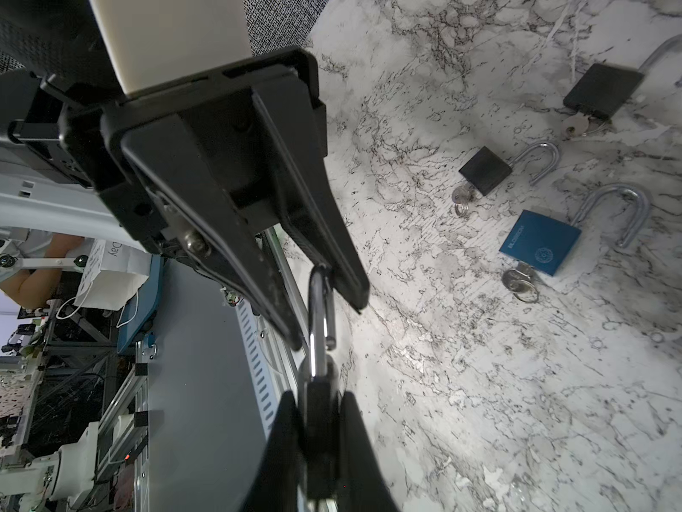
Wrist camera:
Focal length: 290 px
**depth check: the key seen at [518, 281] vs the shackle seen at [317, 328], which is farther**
The key

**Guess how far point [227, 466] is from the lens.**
~40 cm

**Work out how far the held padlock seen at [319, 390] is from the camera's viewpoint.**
~8 cm

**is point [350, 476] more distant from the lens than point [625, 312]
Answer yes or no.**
No

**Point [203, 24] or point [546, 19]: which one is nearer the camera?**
Point [203, 24]

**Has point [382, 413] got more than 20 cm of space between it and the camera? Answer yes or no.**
Yes

